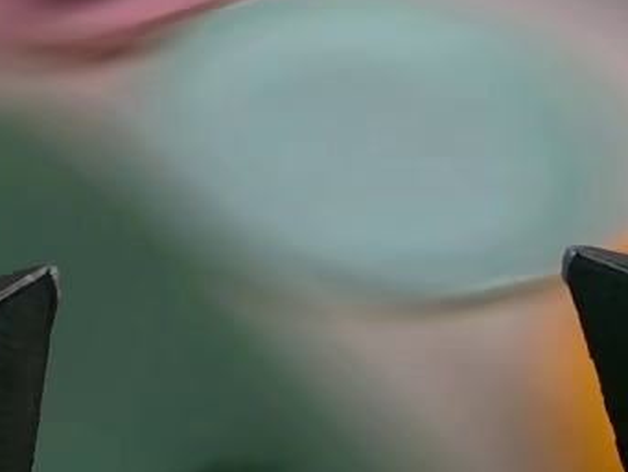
closest between the spot at (334, 316) and the spot at (76, 8): The spot at (334, 316).
farther of the spot at (253, 306) and the spot at (76, 50): The spot at (76, 50).
the spot at (523, 100) camera distance: 339 millimetres.
the spot at (39, 343) camera range: 90 millimetres.
measured depth of the spot at (558, 120): 325 millimetres.
